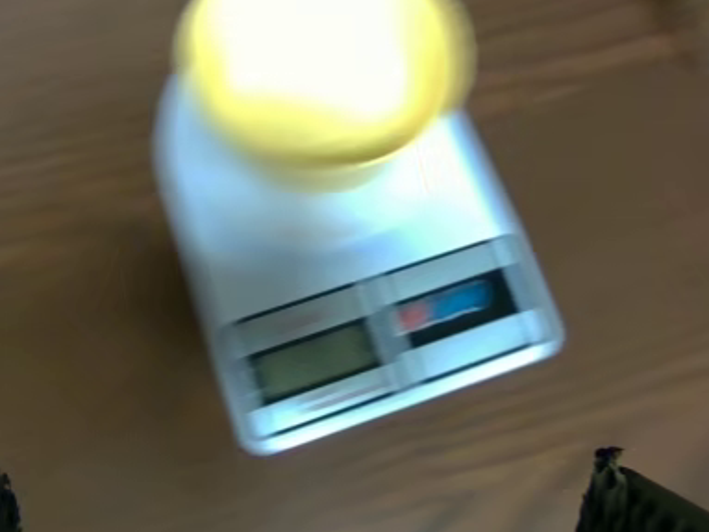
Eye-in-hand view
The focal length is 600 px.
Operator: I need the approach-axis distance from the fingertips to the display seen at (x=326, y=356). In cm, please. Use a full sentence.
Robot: The axial distance from the jaws to the display seen at (x=326, y=356) is 16.6 centimetres.
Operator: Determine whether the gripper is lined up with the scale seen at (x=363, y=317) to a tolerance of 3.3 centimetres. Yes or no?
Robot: no
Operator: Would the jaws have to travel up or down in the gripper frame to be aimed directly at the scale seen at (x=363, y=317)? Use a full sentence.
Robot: In the gripper's frame, the vertical direction toward the scale seen at (x=363, y=317) is down.
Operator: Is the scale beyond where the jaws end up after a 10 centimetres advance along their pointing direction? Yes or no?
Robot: yes
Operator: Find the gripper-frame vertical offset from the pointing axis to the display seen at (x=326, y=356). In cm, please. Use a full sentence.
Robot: The up/down offset of the display seen at (x=326, y=356) from the tool axis, in the gripper frame, is 7.8 centimetres down.
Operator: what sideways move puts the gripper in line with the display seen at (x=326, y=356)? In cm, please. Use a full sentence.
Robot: The lateral offset of the display seen at (x=326, y=356) from the gripper fingertips is 1.2 centimetres right.
